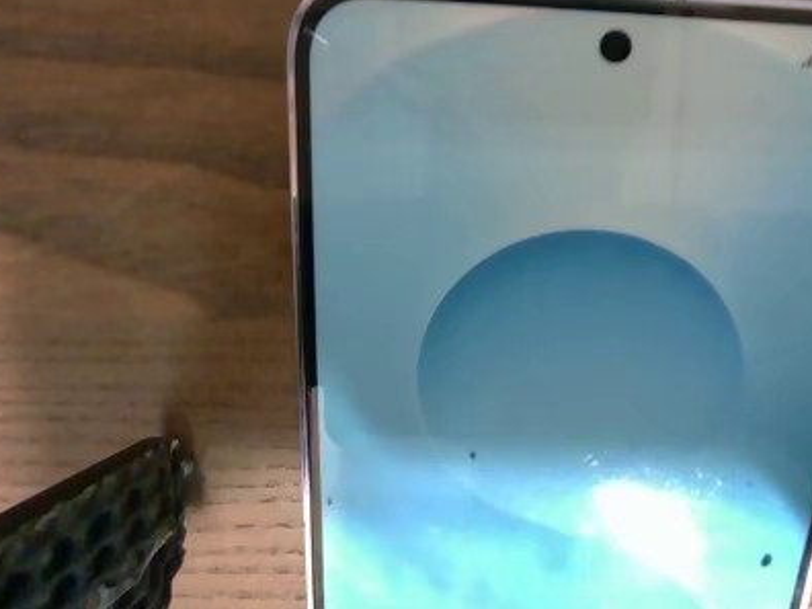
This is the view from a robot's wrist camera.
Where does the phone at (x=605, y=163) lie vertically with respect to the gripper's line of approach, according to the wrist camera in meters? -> Up: 0.048 m.
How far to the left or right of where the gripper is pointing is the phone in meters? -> Right: 0.013 m.
